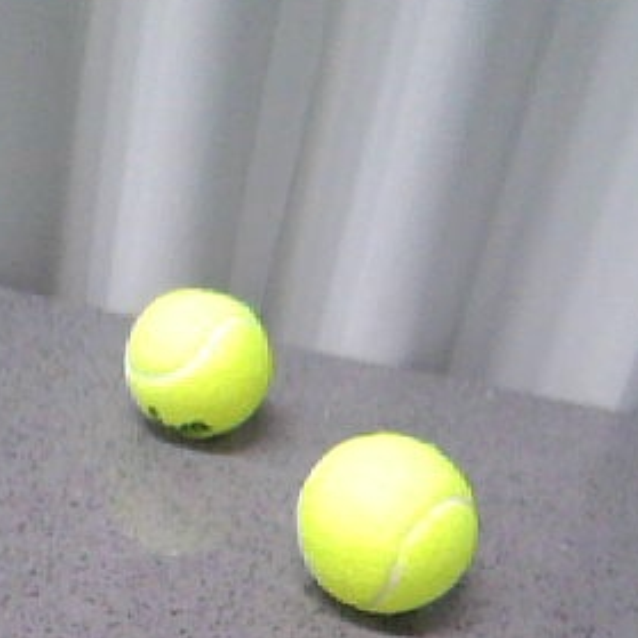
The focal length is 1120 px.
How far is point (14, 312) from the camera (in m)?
0.620
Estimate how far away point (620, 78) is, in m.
0.597
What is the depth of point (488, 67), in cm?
58.4
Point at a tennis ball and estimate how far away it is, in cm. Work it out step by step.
Pixel: (385, 506)
Opposite edges: (322, 459), (450, 587)
Apparent size = √((450 − 322)² + (587 − 459)²) = 181 px
Real size ≈ 6.6 cm
Depth = focal length × real size / apparent size = 1120 × 6.6 / 181 = 40.8 cm
